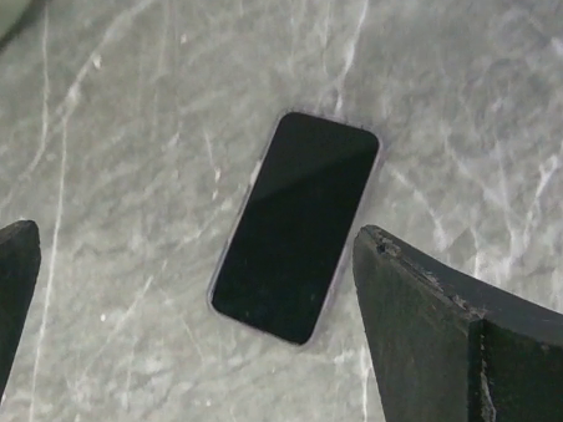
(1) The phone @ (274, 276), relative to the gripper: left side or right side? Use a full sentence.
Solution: In the photo, the phone @ (274, 276) is found to the right of the gripper.
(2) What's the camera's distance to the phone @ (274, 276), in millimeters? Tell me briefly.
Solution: The scene depth at the phone @ (274, 276) is 346 millimeters.
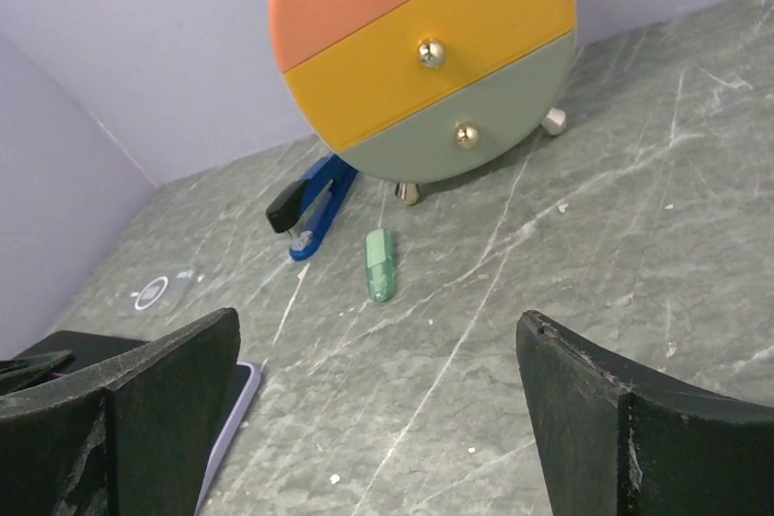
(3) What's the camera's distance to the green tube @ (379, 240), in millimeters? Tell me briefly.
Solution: The scene depth at the green tube @ (379, 240) is 448 millimeters.
